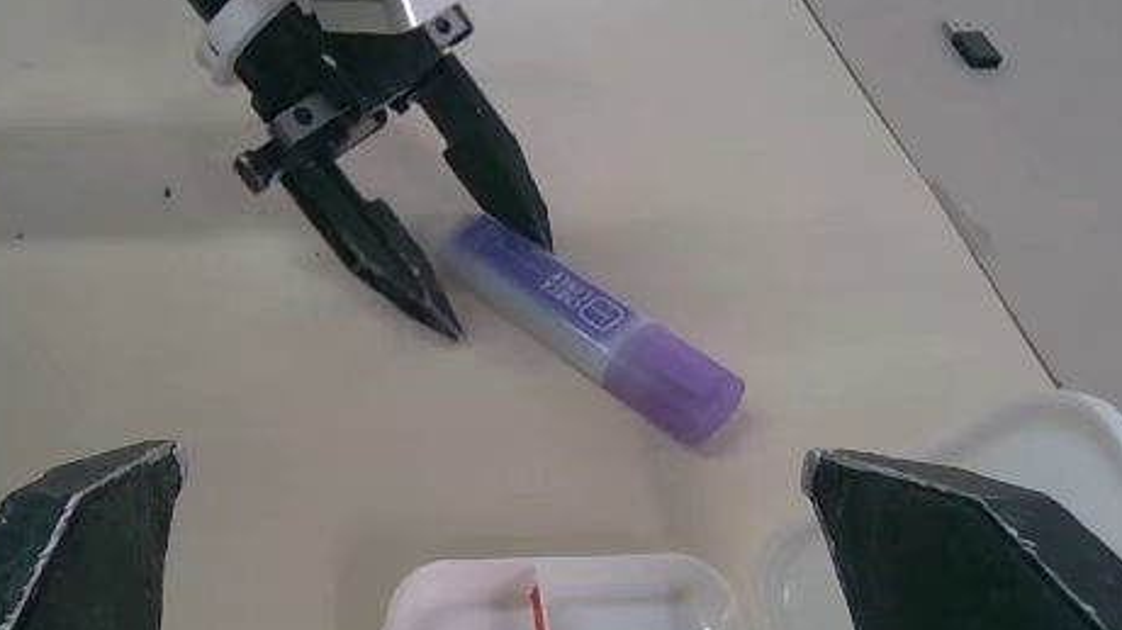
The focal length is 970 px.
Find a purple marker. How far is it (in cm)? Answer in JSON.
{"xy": [638, 358], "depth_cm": 28.6}
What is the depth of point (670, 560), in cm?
25.2
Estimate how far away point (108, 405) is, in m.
0.28
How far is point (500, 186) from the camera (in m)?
0.32
